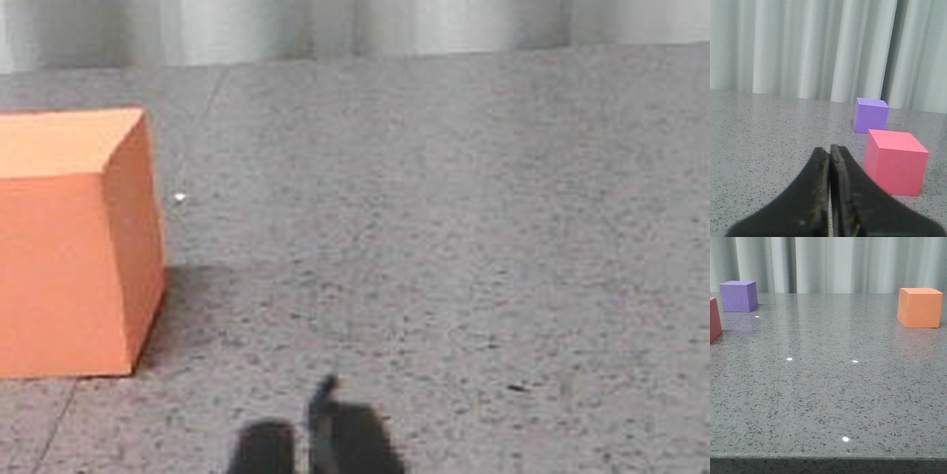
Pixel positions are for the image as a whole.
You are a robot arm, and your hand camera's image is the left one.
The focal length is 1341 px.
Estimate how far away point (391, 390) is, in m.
0.368
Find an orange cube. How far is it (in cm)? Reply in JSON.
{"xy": [26, 248], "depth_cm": 37.7}
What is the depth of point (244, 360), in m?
0.391
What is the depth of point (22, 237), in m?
0.376
